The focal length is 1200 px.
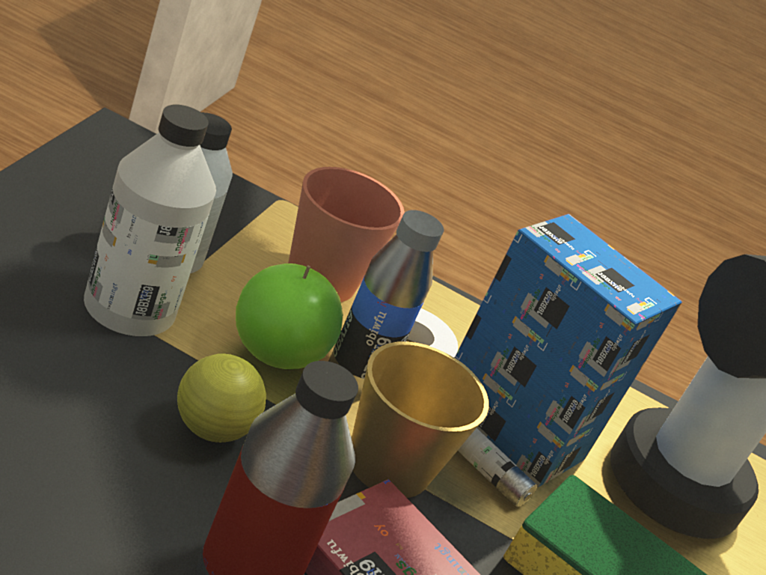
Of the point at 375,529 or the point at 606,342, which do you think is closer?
the point at 375,529

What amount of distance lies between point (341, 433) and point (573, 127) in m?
2.541

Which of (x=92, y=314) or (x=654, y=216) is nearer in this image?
(x=92, y=314)

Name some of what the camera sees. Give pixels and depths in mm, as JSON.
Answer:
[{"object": "cup", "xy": [336, 236], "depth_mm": 900}, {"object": "bottle", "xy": [152, 228], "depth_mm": 782}]

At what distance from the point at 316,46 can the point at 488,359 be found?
2.158m

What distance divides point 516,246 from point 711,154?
101.41 inches

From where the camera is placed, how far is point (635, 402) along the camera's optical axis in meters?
0.986

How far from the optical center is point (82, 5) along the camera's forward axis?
264.8 centimetres

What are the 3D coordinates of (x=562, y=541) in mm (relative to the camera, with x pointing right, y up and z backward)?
(114, -162, -762)

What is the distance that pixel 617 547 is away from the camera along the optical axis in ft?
2.545

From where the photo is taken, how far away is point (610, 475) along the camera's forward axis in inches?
35.31

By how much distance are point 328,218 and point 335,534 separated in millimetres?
269

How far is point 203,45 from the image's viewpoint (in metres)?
2.269

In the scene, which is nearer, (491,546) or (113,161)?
(491,546)

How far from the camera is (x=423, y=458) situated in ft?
2.514

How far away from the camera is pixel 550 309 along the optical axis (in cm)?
81.3

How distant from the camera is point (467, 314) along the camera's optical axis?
3.290 feet

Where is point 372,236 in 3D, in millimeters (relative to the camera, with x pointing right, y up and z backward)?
(-8, 39, -903)
